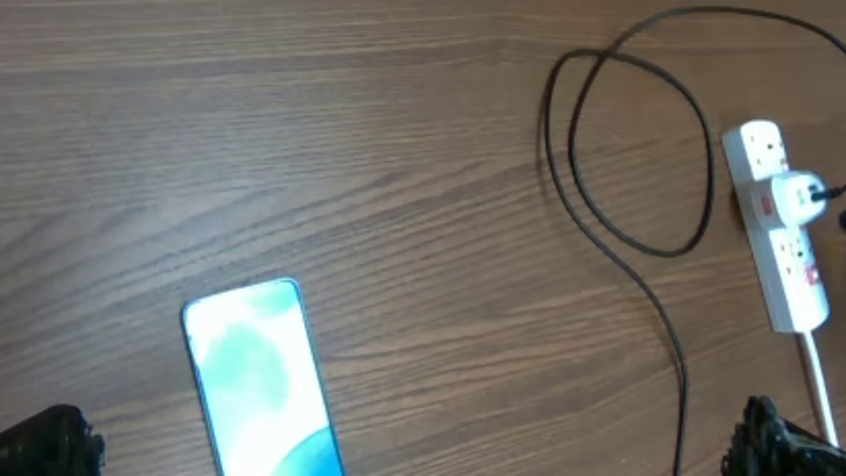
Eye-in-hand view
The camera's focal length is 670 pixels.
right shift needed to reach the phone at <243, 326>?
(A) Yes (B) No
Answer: (B)
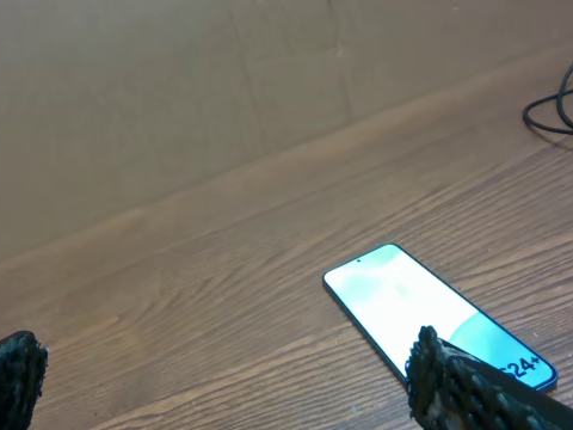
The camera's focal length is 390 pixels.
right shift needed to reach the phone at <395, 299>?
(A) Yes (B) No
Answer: (A)
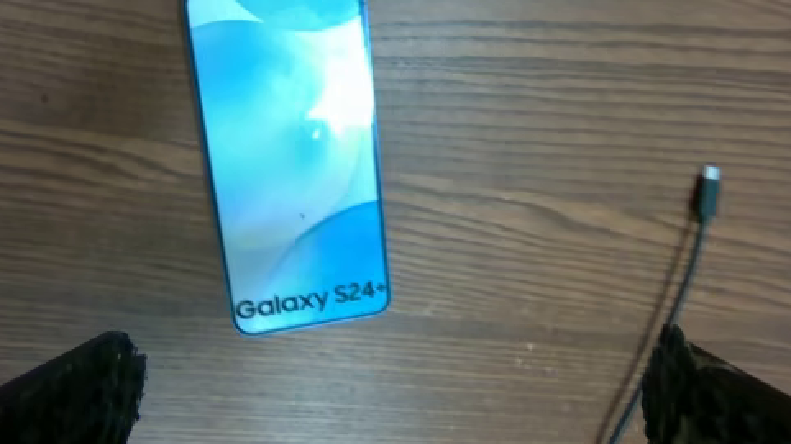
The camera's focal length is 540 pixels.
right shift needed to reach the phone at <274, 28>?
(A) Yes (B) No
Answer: (B)
